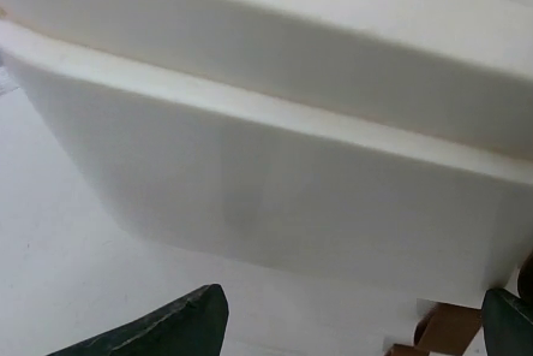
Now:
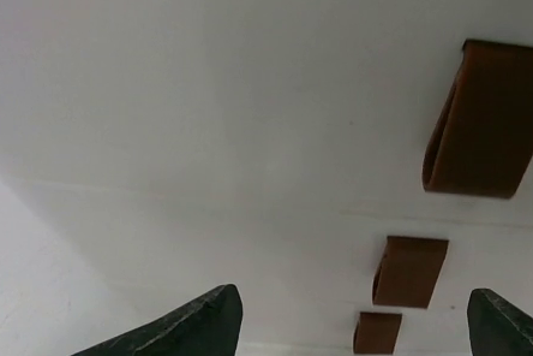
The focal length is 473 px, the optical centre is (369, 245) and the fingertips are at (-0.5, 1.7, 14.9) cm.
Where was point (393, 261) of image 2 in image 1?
[439, 319]
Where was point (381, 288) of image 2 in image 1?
[425, 337]
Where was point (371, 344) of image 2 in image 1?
out of view
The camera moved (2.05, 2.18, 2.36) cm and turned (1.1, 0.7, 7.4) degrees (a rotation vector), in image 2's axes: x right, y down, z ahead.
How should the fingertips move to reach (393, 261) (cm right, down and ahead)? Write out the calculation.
Same point in image 1: (439, 319)
Lens distortion: small
With the camera's turn undone = (439, 319) rotated by (-1.1, -0.7, -7.4) degrees = (443, 319)
Shift in y = 319 - 261 = 58 px
Pixels from centre = 319 - 245 = 74 px
Depth = (focal length * move down - pixels from centre * move ahead) / shift = (473 * 2.18 - 74 * 2.36) / 58 = (1031.14 - 174.64) / 58 = 856.5 / 58 = 14.8 cm
Right of the camera = (x - centre x) * depth / focal length = (393 - 369) * 14.8 / 473 = 0.8 cm
Down from the camera = (y - centre y) * depth / focal length = (261 - 245) * 14.8 / 473 = 0.5 cm
From the fingertips = (right, down, depth) - fingertips = (0.8, 0.5, 14.8) - (-0.5, 1.7, 14.9) = (1.3, -1.2, -0.1) cm
If I closed now, would that point be between the fingertips? maybe
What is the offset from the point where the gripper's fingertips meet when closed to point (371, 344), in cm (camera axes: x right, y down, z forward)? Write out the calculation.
Same point in image 1: out of view, so can't triangulate
Depth by eye ~ 23.7 cm
Right of the camera = (x - centre x) * depth / focal length = (371 - 369) * 23.7 / 473 = 0.1 cm
Down from the camera = (y - centre y) * depth / focal length = (344 - 245) * 23.7 / 473 = 5.0 cm
From the fingertips = (right, down, depth) - fingertips = (0.1, 5.0, 23.7) - (-0.5, 1.7, 14.9) = (0.6, 3.3, 8.8) cm
If I closed now, would that point be between the fingertips? no
